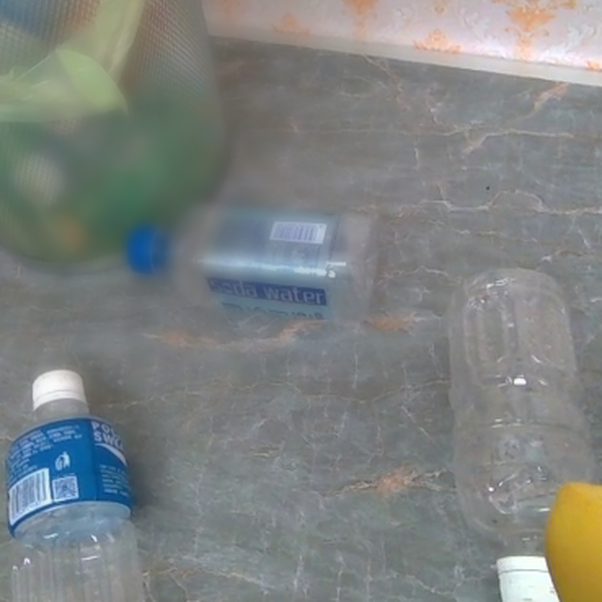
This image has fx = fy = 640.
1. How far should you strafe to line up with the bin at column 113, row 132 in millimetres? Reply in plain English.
Should be 67 mm to the left.
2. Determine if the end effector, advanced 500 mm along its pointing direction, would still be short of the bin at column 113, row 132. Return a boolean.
false
